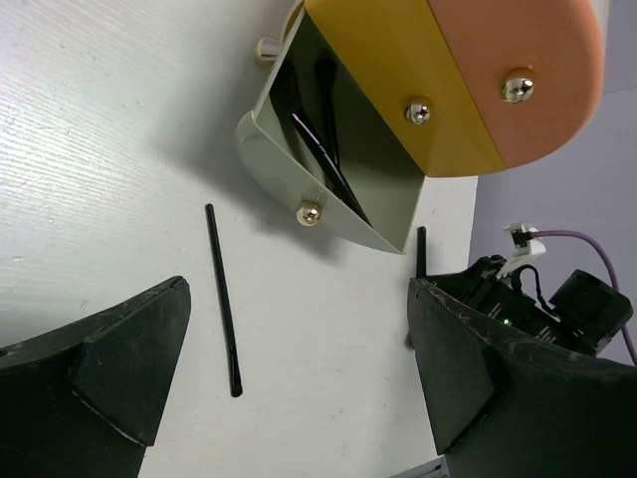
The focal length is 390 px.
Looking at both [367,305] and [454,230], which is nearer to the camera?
[367,305]

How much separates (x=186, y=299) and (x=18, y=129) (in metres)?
0.179

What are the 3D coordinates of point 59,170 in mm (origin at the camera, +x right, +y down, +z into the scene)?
(-163, -47, 250)

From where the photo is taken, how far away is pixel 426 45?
0.265 meters

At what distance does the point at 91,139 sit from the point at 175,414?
8.68 inches

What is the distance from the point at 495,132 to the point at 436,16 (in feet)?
0.374

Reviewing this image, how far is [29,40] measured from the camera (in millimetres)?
237

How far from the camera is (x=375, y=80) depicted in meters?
0.307

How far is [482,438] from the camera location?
8.3 cm

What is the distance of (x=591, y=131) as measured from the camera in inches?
27.99

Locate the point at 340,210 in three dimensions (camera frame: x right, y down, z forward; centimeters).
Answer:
(2.5, -2.7, 32.9)

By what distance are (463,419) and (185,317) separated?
100 millimetres

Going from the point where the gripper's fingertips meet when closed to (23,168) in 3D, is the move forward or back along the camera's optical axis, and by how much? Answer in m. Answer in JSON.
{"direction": "forward", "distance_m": 0.087}

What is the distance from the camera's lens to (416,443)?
2.024ft

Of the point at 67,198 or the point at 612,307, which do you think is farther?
the point at 612,307

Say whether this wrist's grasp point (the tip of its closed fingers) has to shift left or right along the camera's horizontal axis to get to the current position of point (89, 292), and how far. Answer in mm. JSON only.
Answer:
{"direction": "left", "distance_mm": 147}

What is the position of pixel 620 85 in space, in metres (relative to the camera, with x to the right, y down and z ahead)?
(0.547, -0.278, 0.683)

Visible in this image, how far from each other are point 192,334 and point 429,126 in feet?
0.874

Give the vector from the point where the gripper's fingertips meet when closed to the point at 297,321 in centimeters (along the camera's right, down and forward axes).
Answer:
(-0.9, 6.6, 26.5)

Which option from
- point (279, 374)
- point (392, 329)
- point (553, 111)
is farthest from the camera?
point (392, 329)

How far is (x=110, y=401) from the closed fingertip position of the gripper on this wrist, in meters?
0.074

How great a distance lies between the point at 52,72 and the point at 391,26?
0.223 m

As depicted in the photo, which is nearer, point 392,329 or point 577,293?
point 577,293

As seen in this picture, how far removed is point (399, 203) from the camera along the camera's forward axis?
1.340 ft

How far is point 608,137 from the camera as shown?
2.269 feet

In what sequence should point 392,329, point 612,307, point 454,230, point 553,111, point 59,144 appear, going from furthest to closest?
point 454,230 → point 392,329 → point 612,307 → point 553,111 → point 59,144

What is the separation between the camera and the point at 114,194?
27.6 cm
